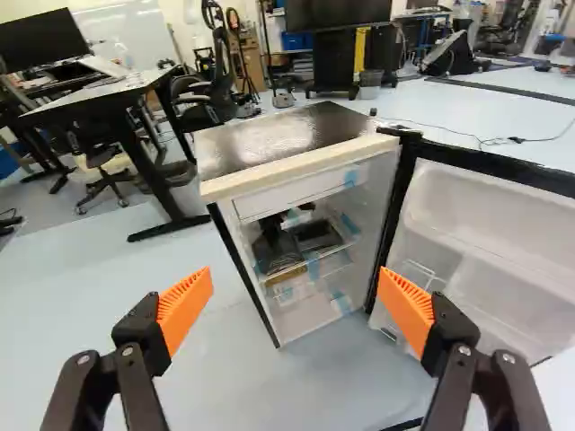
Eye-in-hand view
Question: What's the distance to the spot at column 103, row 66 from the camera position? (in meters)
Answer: 1.41 metres

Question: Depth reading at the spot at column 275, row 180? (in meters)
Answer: 0.42 metres

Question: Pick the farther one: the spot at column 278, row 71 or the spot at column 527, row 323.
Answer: the spot at column 278, row 71

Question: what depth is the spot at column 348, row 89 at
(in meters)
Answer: 3.62 metres

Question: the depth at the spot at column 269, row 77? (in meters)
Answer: 4.44 metres

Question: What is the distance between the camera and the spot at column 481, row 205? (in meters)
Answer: 0.42 metres

